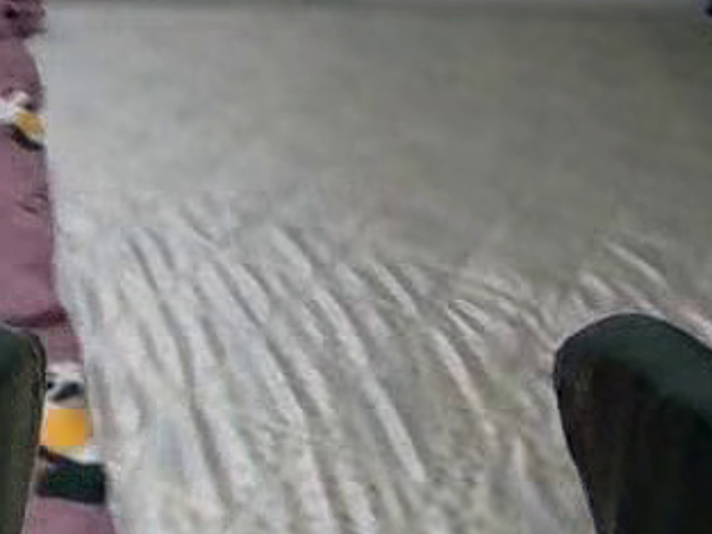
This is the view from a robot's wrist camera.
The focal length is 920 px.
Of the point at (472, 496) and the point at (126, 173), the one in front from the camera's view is the point at (472, 496).
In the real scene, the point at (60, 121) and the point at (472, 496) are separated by 64 cm, point to point.
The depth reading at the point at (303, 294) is 79 cm.
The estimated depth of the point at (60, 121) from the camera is 101 cm.
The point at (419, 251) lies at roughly 89 cm from the camera.
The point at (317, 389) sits 69 cm from the camera.
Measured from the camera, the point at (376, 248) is 88 cm away.
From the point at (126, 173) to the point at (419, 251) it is 31 cm.
